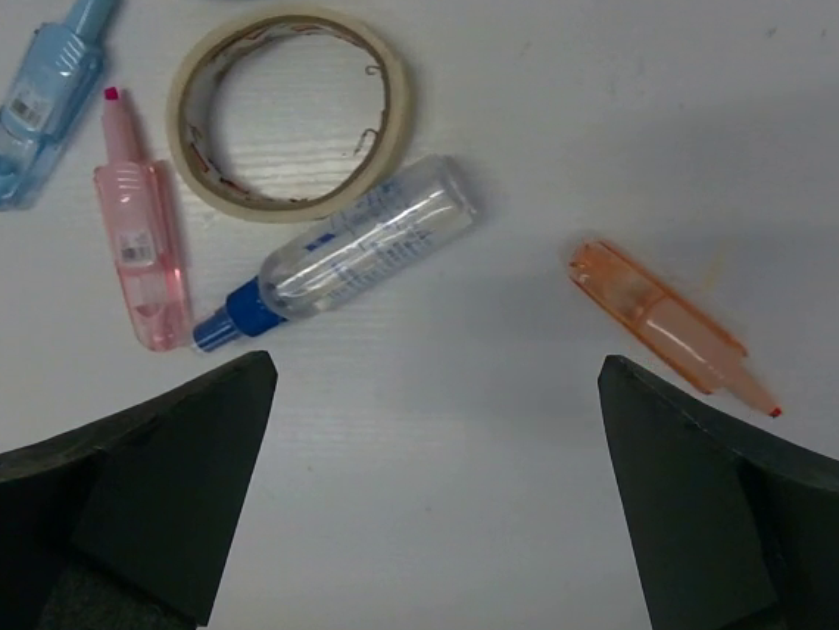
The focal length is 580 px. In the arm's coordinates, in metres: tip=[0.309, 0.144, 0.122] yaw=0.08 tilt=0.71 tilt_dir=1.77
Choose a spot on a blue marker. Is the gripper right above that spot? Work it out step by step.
Blue marker: at (62, 69)
Where the gripper would land: (468, 298)
Gap right in the image ≈ -0.165 m
Gap up in the image ≈ 0.094 m
Image right, in the arm's axes = (cos(yaw), sin(yaw)) = (cos(0.08), sin(0.08)) = (0.997, 0.080)
Image up, in the arm's axes = (-sin(yaw), cos(yaw)) = (-0.080, 0.997)
Move = gap right × image right + gap up × image up = -0.165 × (0.997, 0.080) + 0.094 × (-0.080, 0.997) = (-0.172, 0.081) m
Target = tip + move = (0.309, 0.144) + (-0.172, 0.081) = (0.137, 0.225) m
Distance to move = √((-0.172)² + 0.081²) = 0.190 m
Lined up (within 0.02 m)? 0.190 ≥ 0.02, so no
